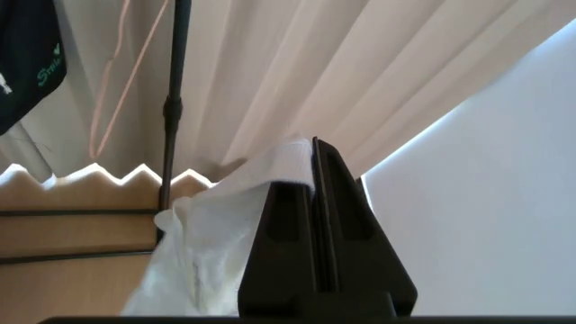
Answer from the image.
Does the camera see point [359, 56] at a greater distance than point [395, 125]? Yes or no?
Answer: No.
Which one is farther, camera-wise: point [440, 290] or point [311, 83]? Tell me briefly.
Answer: I think point [440, 290].
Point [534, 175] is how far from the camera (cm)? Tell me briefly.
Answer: Point [534, 175] sits about 87.7 cm away.
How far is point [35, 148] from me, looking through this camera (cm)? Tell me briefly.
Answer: It's 92.7 cm away.
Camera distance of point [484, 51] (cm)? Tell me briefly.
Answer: Roughly 87.3 cm.
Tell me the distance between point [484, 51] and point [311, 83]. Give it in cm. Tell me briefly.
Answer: 52.5 cm
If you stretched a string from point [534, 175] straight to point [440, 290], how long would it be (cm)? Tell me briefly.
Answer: My estimate is 55.2 cm.
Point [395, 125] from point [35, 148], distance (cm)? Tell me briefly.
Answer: 127.9 cm
